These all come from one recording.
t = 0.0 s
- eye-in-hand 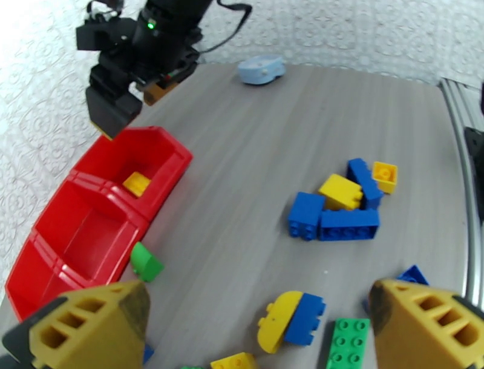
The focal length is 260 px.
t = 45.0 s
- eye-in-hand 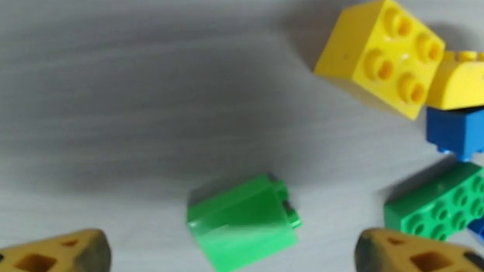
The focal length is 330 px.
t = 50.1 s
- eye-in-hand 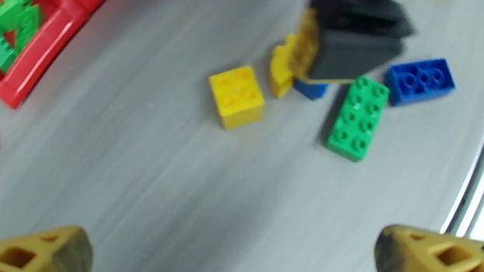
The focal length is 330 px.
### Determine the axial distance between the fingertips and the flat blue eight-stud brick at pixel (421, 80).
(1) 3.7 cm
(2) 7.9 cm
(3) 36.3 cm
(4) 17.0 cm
(4)

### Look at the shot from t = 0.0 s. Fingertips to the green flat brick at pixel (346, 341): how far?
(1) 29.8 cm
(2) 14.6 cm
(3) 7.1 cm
(2)

